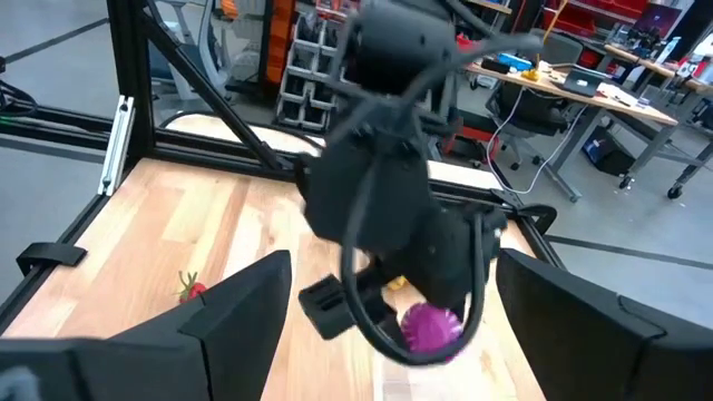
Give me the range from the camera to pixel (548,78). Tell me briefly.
Seen from the camera, pixel (548,78) lies at a depth of 236.0 cm.
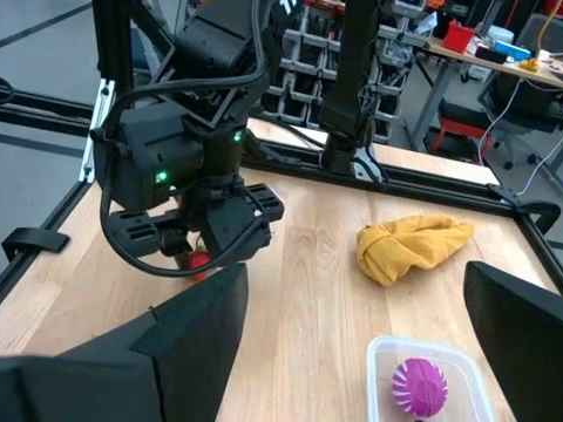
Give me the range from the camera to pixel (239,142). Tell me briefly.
Seen from the camera, pixel (239,142) lies at a depth of 33.8 cm.
